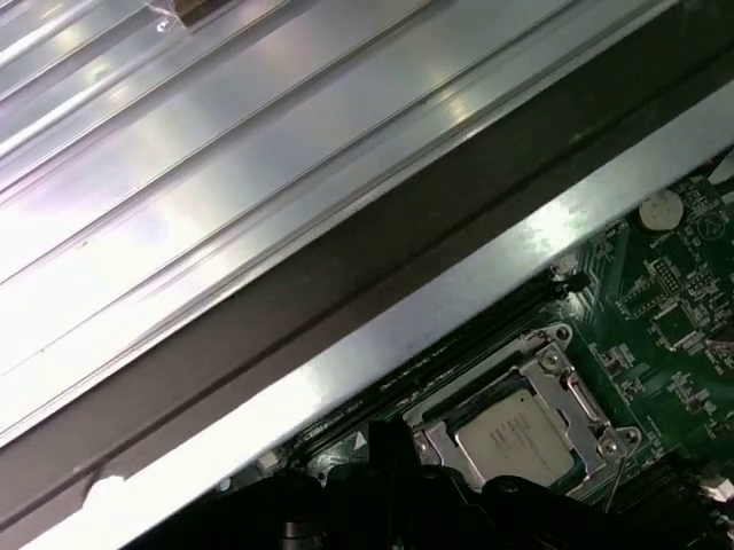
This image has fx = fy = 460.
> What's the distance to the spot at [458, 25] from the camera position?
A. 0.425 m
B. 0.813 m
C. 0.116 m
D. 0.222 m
D
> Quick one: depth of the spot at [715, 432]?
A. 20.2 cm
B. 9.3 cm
A
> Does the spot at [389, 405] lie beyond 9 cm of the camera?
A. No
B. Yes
B
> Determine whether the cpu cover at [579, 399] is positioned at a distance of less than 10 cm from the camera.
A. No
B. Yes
A
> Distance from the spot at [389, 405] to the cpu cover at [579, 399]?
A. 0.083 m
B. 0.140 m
A
